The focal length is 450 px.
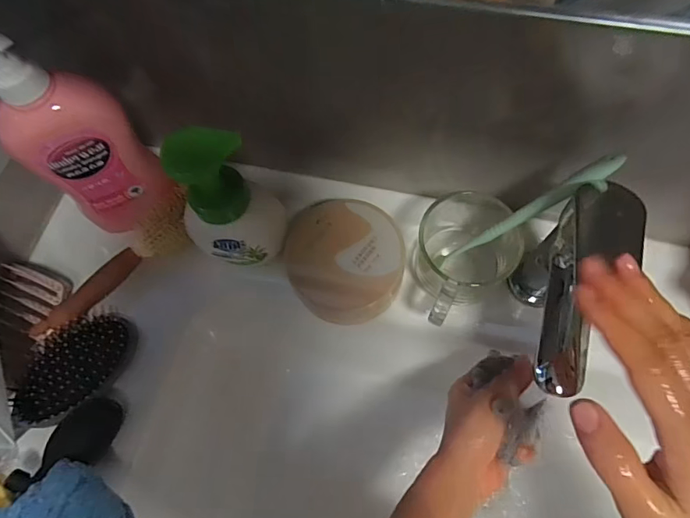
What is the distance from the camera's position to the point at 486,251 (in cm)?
42.9

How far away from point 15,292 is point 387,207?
0.355m

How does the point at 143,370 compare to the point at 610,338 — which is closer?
the point at 610,338

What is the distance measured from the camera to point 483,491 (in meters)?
0.337

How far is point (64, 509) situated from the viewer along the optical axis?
33.0 centimetres

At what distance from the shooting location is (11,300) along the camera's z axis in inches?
16.25

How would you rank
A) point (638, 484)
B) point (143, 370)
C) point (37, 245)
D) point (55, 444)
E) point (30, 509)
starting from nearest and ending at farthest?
point (638, 484)
point (30, 509)
point (55, 444)
point (143, 370)
point (37, 245)

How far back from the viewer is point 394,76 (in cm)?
49.3

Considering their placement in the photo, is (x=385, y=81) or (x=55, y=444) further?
(x=385, y=81)

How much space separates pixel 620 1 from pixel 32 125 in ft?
1.621

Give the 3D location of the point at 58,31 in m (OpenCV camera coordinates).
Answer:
(-0.261, -0.207, 0.413)

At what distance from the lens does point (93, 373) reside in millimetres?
388

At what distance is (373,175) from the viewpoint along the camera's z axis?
18.83 inches

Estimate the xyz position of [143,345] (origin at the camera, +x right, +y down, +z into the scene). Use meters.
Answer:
(-0.194, 0.083, 0.436)

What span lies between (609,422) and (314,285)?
24.3 centimetres

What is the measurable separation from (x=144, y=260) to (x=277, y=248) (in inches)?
5.38

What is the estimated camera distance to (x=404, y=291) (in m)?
0.432

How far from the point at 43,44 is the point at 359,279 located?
35.8cm

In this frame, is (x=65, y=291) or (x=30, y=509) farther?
(x=65, y=291)

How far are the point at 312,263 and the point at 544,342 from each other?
0.194 m

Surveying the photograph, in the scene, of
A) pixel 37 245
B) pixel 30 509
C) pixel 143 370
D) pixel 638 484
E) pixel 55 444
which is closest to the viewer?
pixel 638 484

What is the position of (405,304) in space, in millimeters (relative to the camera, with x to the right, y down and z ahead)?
(57, 43, 432)

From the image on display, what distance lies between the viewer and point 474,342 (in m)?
0.438
